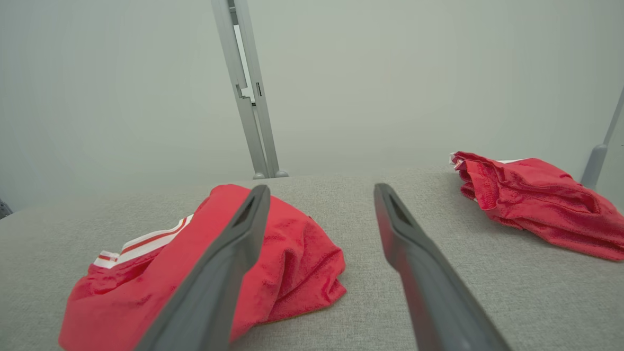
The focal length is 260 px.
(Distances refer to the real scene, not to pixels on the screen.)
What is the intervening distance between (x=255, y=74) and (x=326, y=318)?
24.10 inches

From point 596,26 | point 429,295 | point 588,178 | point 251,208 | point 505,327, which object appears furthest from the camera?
point 588,178

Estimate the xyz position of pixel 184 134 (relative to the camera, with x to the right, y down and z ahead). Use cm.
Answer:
(-37.1, -12.0, 75.2)

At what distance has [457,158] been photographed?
378 millimetres

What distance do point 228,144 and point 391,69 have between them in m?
0.491

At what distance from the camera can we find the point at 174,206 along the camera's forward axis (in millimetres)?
417

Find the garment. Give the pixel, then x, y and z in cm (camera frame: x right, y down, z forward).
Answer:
(292,257), at (-1.6, 6.7, 21.3)

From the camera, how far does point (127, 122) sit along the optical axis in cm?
74.1

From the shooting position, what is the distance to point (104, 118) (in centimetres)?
73.7

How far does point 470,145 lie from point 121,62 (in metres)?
0.974

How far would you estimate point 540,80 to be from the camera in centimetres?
64.5

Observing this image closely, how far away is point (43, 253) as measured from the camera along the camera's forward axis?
341 millimetres

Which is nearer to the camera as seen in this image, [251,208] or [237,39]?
[251,208]

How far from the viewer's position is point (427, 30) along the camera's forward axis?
1.992 ft

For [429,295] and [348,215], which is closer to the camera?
[429,295]

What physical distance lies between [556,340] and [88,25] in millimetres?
997

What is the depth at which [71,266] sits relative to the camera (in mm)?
310

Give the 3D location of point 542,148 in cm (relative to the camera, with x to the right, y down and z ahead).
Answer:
(65.7, -7.7, 72.6)
